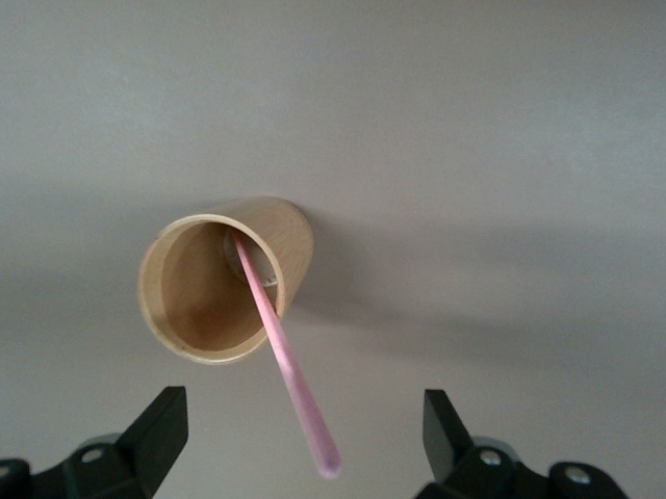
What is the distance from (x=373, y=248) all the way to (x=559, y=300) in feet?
0.522

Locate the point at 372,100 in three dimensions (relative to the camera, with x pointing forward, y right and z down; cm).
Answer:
(30.4, 2.7, -11.4)

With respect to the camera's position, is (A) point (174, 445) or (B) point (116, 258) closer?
(A) point (174, 445)

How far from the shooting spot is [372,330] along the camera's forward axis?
34.4 centimetres

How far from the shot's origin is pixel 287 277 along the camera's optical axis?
0.737 ft

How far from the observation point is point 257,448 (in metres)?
0.378

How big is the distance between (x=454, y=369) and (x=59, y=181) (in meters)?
0.370

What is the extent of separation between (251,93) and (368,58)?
9.3cm

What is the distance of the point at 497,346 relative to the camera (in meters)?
0.341

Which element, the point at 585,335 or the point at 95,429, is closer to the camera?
the point at 585,335

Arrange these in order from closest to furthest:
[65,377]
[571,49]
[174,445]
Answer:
[174,445]
[571,49]
[65,377]

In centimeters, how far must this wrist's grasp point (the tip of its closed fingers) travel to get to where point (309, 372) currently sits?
19.9

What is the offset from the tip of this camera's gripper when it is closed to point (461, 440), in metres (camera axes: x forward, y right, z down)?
(-0.050, 0.047, -0.006)

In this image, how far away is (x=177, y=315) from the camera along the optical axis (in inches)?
9.40

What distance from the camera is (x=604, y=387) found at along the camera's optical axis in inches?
13.48

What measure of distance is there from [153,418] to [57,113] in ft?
1.003

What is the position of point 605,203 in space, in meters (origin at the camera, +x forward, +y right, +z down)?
(0.309, 0.209, -0.037)

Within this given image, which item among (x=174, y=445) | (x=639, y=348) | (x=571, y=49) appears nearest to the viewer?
(x=174, y=445)

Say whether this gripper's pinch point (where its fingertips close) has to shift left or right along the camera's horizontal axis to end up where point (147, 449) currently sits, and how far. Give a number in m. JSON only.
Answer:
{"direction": "left", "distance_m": 0.045}

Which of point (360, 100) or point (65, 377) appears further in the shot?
point (65, 377)

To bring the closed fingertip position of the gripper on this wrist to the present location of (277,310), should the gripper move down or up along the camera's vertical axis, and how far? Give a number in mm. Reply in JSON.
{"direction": "up", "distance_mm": 28}

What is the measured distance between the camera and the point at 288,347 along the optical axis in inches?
7.49

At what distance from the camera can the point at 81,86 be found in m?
0.315

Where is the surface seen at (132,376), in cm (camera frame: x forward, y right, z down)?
(37.0, -18.8, 11.6)

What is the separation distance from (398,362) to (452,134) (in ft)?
0.635

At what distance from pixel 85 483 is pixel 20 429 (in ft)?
1.332

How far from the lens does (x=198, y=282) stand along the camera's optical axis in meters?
0.277
